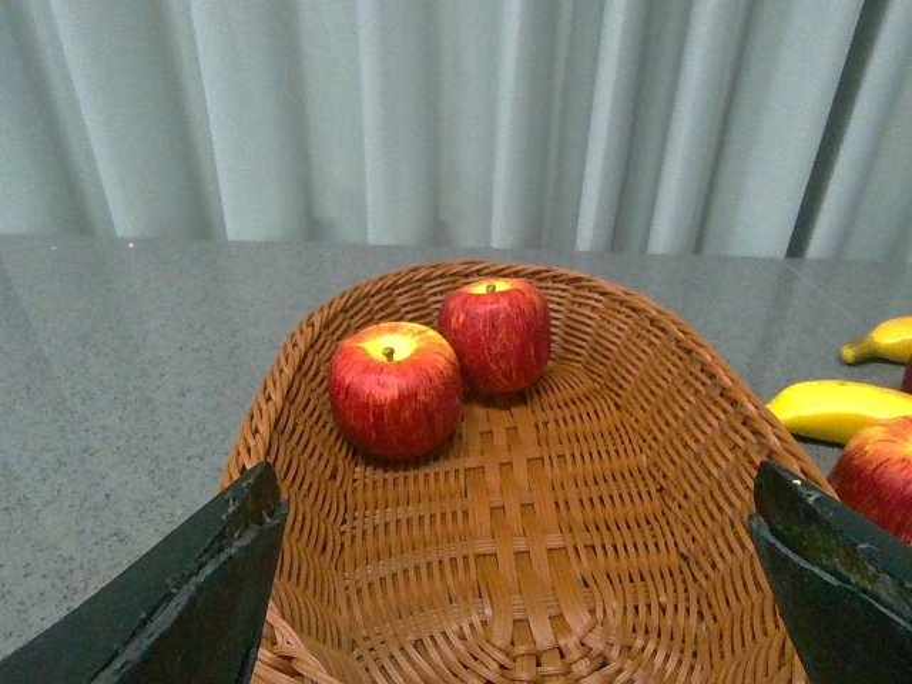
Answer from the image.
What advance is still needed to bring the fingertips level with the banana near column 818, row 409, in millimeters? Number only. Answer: 199
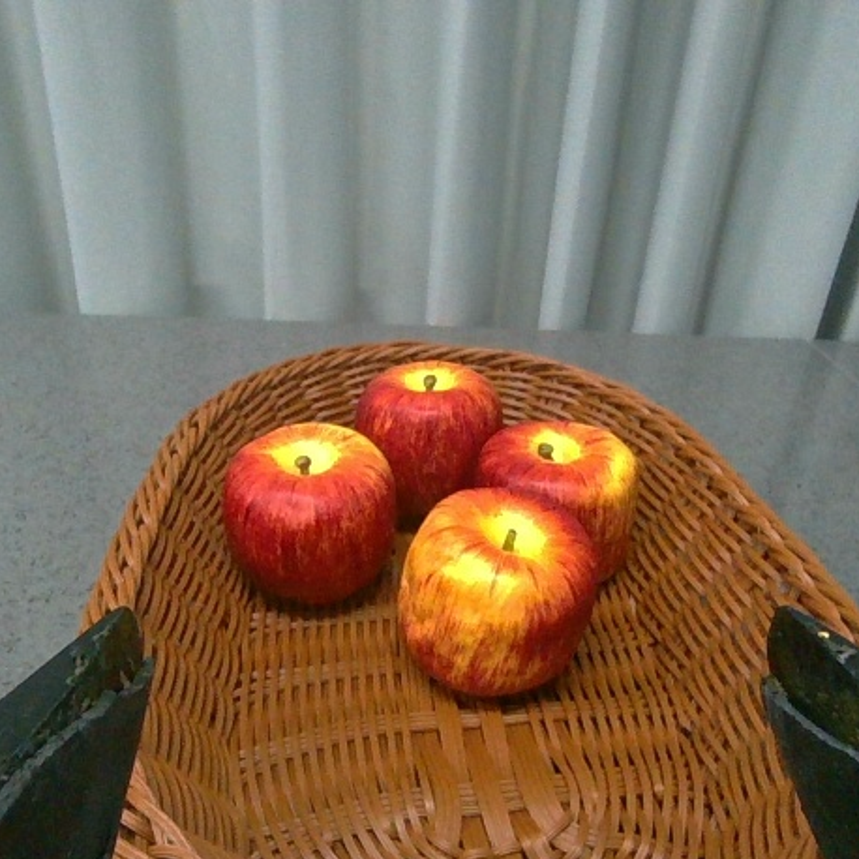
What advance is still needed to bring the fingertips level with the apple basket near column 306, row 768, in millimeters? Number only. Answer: 84
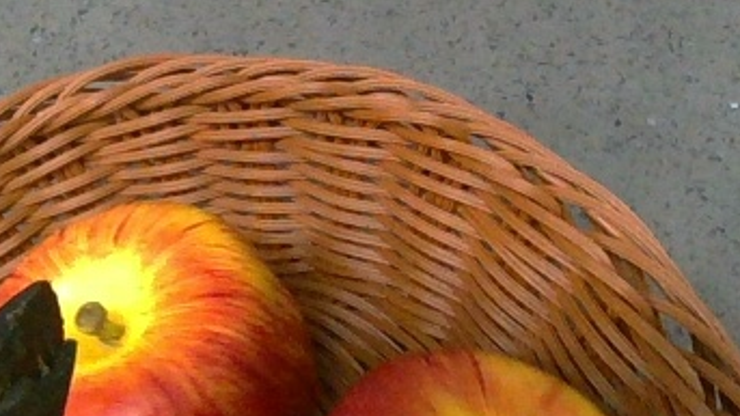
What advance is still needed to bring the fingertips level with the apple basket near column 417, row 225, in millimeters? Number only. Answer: 95
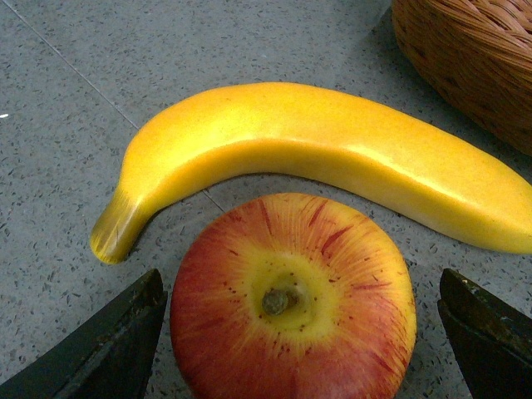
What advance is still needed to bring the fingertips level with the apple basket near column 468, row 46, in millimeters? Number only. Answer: 76
